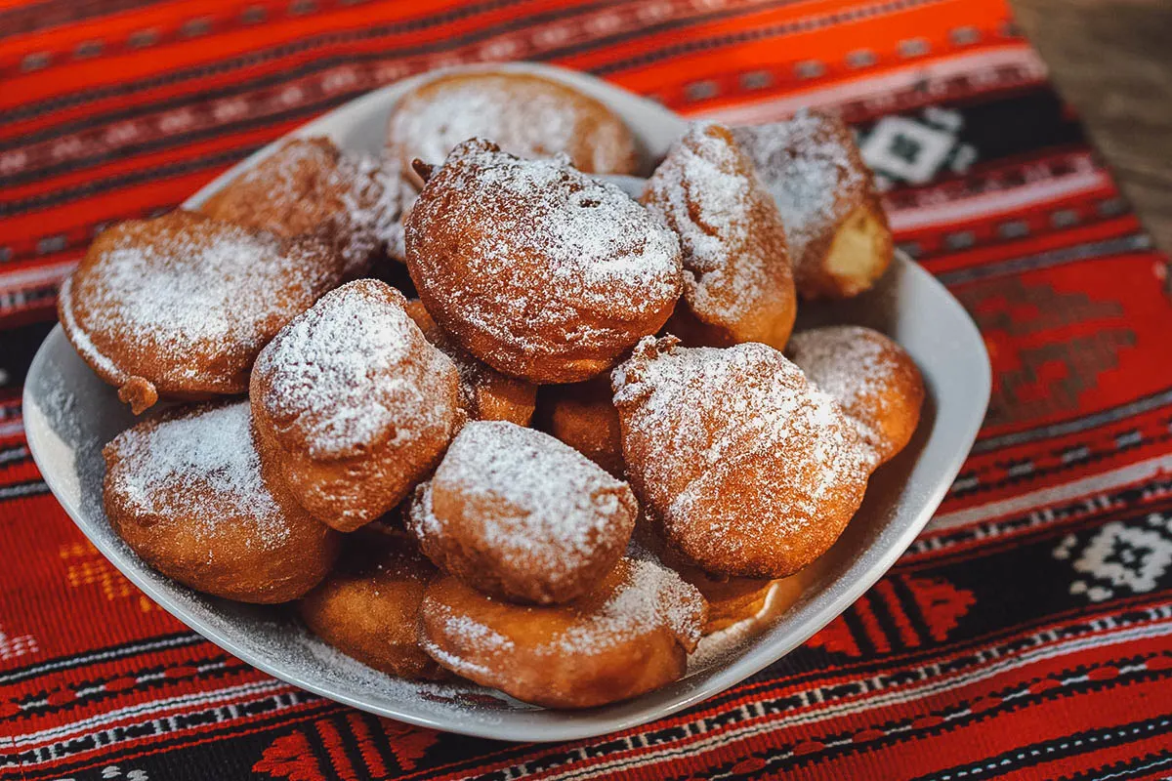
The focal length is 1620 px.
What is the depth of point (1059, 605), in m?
0.479
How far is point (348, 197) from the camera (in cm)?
47.5
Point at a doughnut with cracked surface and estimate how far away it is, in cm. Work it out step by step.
Pixel: (569, 636)
Endpoints: (422, 643), (698, 632)
Size in the image = √((698 - 422)² + (643 - 632)²) = 276 px
True size ≈ 6.6 cm
Distance = focal length · true size / size in the image = 1620 · 6.6 / 276 = 38.7 cm
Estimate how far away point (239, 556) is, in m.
0.407
